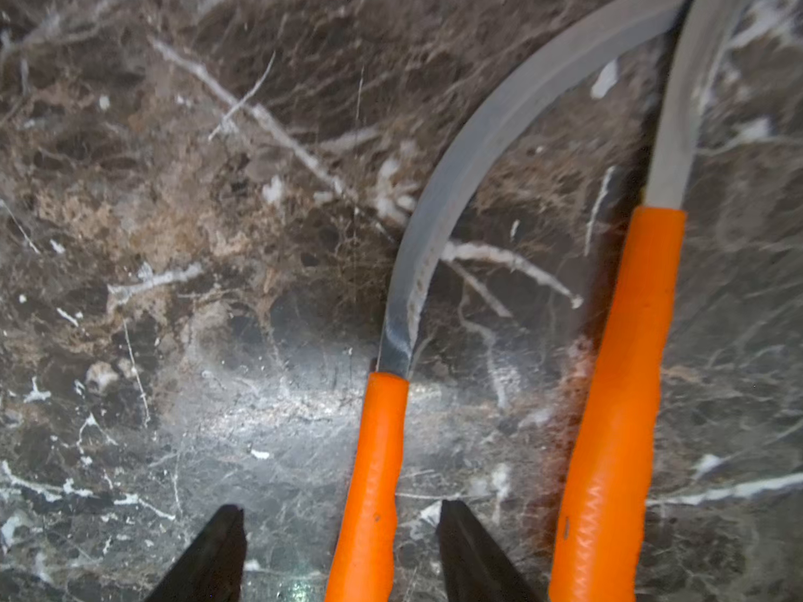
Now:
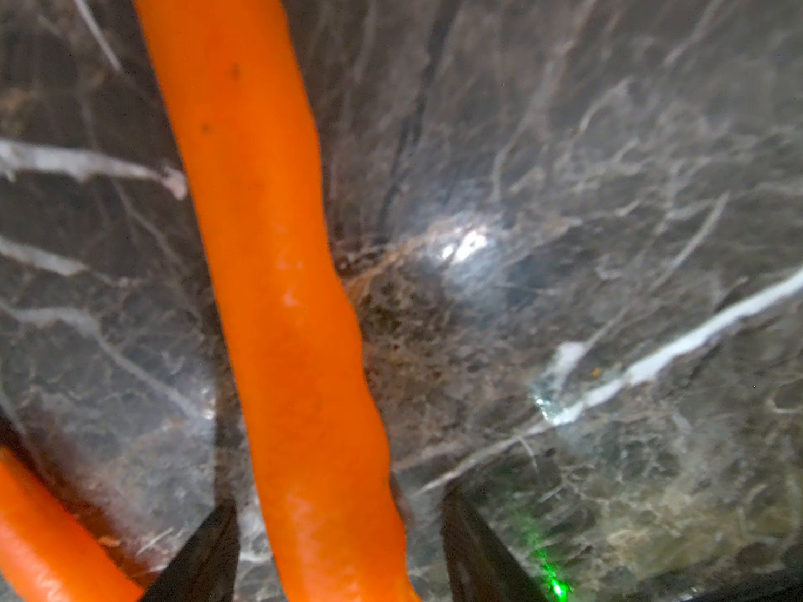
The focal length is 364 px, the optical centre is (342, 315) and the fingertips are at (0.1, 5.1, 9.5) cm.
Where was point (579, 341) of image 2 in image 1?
[717, 456]
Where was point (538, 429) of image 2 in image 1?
[674, 501]
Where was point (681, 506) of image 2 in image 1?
out of view
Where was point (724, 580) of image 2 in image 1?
out of view
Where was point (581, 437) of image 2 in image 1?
[695, 518]
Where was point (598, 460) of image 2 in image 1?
[699, 539]
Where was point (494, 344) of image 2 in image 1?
[674, 438]
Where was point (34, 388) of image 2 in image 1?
[437, 357]
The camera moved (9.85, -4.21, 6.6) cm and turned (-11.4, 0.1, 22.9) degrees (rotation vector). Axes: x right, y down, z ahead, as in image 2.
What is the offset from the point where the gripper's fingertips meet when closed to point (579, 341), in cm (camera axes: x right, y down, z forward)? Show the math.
Match in image 1: (717, 456)
Lens distortion: small
Without the rotation = (717, 456) rotated by (11.4, -0.1, -22.9) degrees = (721, 229)
Shift in x = 721 − 579 = 142 px
Pixels from centre = 721 − 342 = 379 px
Depth = (focal length × move right − pixels from centre × move ahead) / shift = (364 × 9.85 − 379 × 6.6) / 142 = (3585.4 − 2501.4) / 142 = 1084 / 142 = 7.6 cm
Right of the camera = (x − centre x) × depth / focal length = (579 − 342) × 7.6 / 364 = 4.9 cm
Down from the camera = (y − centre y) × depth / focal length = (341 − 315) × 7.6 / 364 = 0.5 cm
From the fingertips = (right, down, depth) − fingertips = (4.9, 0.5, 7.6) − (0.1, 5.1, 9.5) = (4.8, -4.6, -1.9) cm
Between the fingers? no
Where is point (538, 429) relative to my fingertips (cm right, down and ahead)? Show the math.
Match in image 1: (674, 501)
Lens distortion: small
Without the rotation = (674, 501) rotated by (11.4, -0.1, -22.9) degrees = (689, 286)
Shift in x = 689 − 538 = 151 px
Pixels from centre = 689 − 342 = 347 px
Depth = (focal length × move right − pixels from centre × move ahead) / shift = (364 × 9.85 − 347 × 6.6) / 151 = (3585.4 − 2290.2) / 151 = 1295.2 / 151 = 8.6 cm
Right of the camera ≈ 4.7 cm
Down from the camera ≈ 2.5 cm
From the fingertips = (right, down, depth) − fingertips = (4.7, 2.5, 8.6) − (0.1, 5.1, 9.5) = (4.6, -2.6, -0.9) cm
Between the fingers? no
